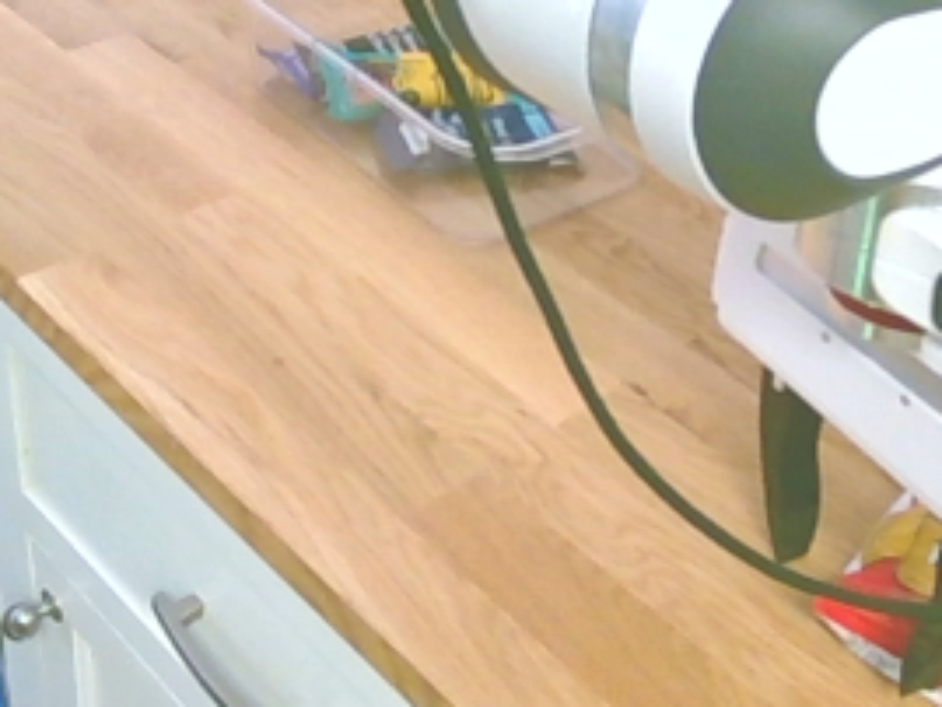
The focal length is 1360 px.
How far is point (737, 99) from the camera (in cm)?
34.4
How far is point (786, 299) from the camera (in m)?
0.530
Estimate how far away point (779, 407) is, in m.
0.564
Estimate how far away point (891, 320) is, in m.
0.459
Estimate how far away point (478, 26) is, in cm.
43.5
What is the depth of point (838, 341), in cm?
50.3
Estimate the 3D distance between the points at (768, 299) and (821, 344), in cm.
3.4
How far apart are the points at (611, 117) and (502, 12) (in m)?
0.055
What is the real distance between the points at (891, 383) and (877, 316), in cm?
3.1
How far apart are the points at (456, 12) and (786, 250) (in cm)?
17.3
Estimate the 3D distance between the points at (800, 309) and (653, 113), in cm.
18.6
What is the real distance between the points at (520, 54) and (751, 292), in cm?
18.5
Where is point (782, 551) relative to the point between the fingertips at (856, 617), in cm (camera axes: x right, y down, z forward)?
-2.3, -2.3, 2.6
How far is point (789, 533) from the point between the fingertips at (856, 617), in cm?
4.4
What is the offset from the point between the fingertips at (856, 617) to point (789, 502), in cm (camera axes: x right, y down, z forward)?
-2.4, -4.6, 1.2
